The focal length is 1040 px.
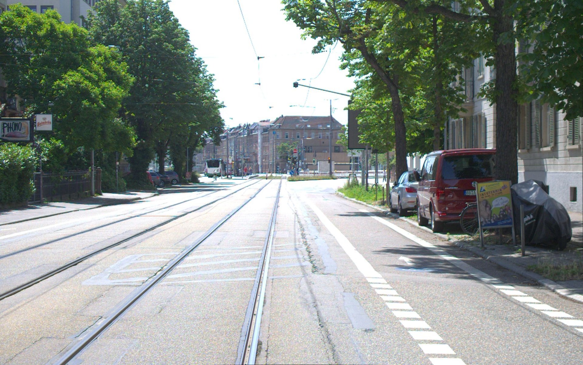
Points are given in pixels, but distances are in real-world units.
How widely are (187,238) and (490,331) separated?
13994 mm

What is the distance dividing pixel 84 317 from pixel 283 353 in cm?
288

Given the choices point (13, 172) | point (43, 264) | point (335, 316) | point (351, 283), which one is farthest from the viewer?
point (13, 172)

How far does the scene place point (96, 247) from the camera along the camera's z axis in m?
20.3

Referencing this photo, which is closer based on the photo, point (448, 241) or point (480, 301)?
point (480, 301)

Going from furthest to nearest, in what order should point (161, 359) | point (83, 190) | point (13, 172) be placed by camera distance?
point (83, 190)
point (13, 172)
point (161, 359)

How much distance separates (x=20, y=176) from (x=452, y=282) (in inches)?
1199

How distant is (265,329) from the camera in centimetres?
1003

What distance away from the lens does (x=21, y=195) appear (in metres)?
42.5

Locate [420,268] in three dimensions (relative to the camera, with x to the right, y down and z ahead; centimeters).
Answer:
(215, 147, 1715)

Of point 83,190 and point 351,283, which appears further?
point 83,190

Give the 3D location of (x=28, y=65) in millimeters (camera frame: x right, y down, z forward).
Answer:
(-14848, -6388, 59270)

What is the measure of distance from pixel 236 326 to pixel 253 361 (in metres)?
1.66

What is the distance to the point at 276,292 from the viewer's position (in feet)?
43.0

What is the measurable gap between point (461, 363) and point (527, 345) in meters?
1.32

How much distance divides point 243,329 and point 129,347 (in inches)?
55.7

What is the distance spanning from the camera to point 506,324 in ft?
35.1

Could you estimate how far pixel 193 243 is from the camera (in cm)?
2145

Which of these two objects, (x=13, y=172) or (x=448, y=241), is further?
(x=13, y=172)

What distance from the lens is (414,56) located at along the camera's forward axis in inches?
1271

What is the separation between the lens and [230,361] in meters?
8.26

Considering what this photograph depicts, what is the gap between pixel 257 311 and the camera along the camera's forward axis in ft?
37.3

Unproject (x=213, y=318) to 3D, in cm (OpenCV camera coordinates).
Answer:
(-78, 142, 1064)
